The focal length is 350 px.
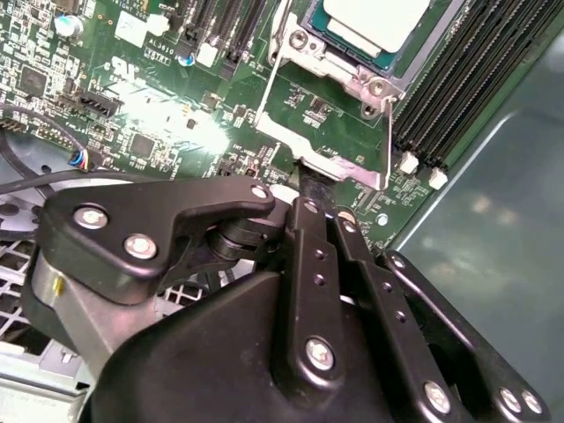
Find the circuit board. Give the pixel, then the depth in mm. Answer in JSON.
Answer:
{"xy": [177, 114], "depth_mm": 184}

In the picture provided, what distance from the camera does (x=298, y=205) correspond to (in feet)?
0.394

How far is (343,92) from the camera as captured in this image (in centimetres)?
18.2

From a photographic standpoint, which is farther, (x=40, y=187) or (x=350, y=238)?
(x=40, y=187)

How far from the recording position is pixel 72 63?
0.556ft

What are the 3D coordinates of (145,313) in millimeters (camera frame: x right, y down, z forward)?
(-27, 21, 71)

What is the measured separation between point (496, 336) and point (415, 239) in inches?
3.17

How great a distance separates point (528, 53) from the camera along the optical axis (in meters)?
0.175

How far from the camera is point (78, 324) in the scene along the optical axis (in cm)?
6.7

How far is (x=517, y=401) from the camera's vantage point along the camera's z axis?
7.9 centimetres

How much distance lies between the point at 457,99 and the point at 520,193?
59 mm

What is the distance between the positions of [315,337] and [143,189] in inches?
2.15

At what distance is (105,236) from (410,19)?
0.160 meters

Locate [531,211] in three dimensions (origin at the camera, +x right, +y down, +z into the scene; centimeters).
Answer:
(10.9, 0.1, 15.0)

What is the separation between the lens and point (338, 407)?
0.205 feet

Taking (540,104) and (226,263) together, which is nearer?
(226,263)

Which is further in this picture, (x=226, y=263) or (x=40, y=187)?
(x=40, y=187)

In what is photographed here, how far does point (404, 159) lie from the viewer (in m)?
0.185

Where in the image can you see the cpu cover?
(296,142)
